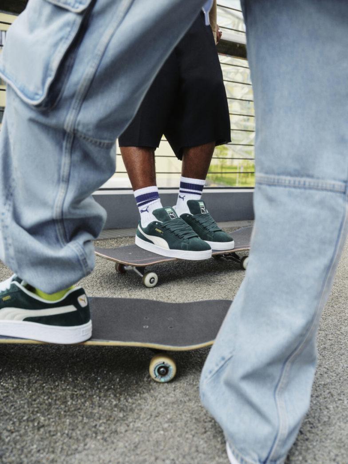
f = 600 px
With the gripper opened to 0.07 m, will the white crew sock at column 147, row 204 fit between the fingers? Nope
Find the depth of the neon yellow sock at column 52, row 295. 1.55 m or so.
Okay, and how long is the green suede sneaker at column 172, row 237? close to 0.29 m
